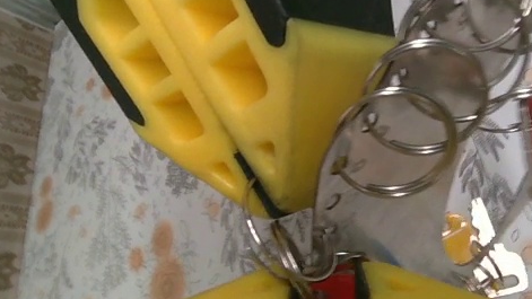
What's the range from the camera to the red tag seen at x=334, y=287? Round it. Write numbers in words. nine centimetres
